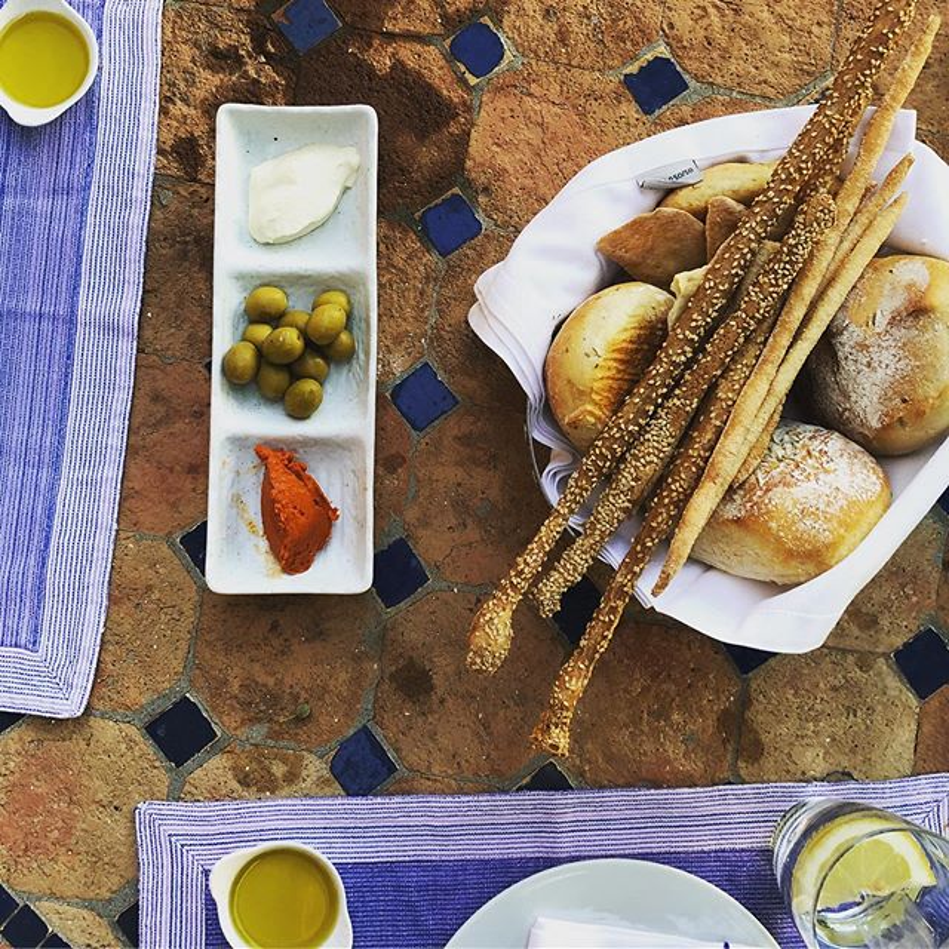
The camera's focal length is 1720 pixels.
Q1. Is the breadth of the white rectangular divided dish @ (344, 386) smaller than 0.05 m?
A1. No

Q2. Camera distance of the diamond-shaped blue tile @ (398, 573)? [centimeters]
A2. 98.5 cm

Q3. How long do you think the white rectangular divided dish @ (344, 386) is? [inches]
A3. 10.5 in

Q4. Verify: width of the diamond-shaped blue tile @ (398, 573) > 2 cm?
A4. Yes

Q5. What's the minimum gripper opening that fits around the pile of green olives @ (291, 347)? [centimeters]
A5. 7.9 cm

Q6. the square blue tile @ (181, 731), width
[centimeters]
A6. 3.1 cm

